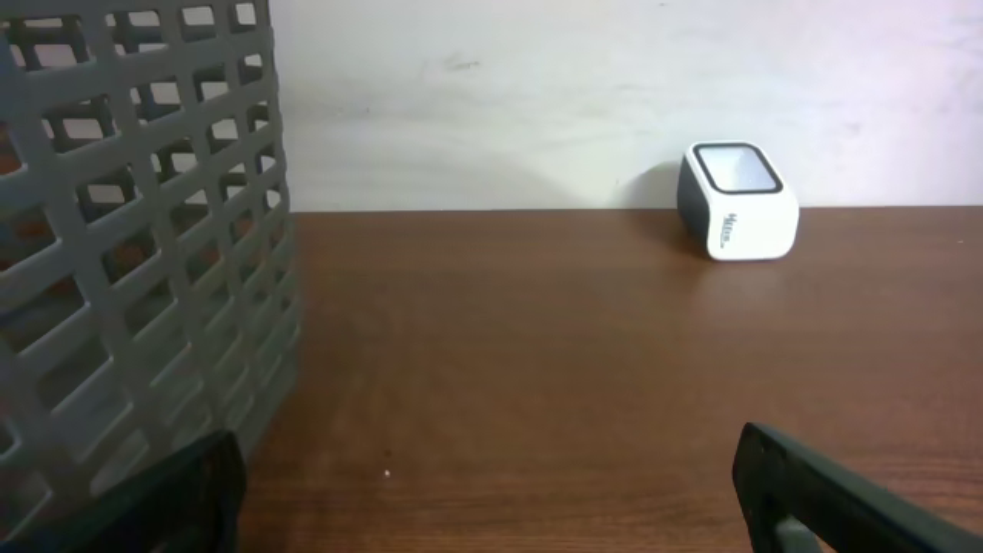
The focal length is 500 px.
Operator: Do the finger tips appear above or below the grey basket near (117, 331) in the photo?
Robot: below
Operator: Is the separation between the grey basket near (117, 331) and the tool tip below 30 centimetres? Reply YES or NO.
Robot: YES
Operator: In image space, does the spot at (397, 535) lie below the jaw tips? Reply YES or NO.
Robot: YES
